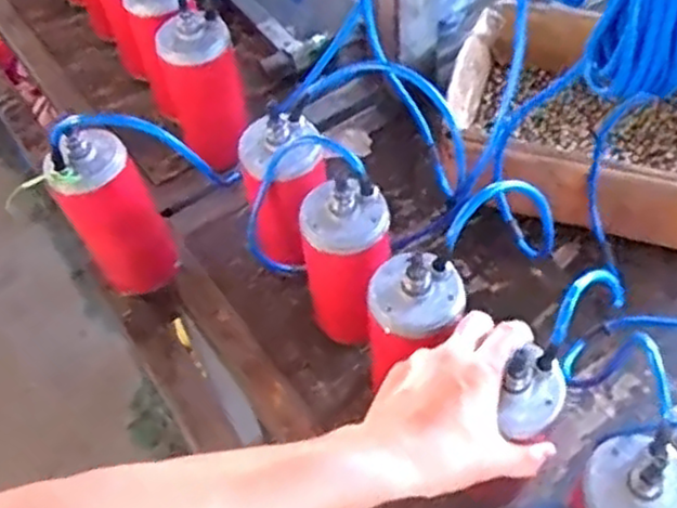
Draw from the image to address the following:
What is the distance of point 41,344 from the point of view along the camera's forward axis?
1.71 meters

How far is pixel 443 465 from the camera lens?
516 millimetres

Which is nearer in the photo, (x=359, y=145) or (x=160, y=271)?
(x=160, y=271)

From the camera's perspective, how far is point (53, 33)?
103.8 cm

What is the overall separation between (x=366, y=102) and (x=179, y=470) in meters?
0.61

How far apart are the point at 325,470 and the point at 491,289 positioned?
0.37m

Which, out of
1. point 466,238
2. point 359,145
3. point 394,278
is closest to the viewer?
point 394,278

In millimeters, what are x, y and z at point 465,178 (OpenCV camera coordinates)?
(114, -68, 707)

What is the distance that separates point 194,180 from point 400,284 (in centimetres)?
38.1

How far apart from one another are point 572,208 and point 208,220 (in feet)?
1.28

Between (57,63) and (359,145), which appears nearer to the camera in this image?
(359,145)

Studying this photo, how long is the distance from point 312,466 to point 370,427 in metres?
0.07

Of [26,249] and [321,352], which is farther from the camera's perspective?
[26,249]

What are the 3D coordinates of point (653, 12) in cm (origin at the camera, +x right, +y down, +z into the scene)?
(18.9, -14.5, 46.8)

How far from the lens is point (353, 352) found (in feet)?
2.46

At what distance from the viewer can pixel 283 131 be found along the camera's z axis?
691mm

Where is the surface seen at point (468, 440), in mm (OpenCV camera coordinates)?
(87, 125, 525)

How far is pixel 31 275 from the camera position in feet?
5.53

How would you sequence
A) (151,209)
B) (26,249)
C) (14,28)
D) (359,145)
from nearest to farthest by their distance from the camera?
(151,209) → (359,145) → (14,28) → (26,249)

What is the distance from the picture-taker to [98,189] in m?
0.70

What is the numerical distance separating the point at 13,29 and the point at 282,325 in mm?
577

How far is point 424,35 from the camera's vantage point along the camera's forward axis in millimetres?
855

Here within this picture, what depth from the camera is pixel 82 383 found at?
174.0 cm
